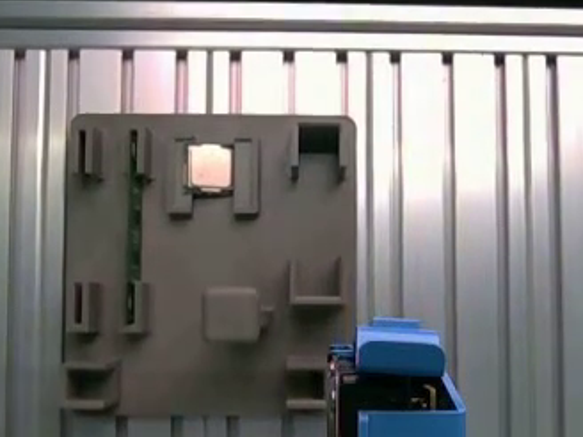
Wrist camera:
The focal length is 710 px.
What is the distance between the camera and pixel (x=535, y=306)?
19.8 inches.
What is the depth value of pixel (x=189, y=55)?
21.3 inches.
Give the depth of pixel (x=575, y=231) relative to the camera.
20.1 inches.
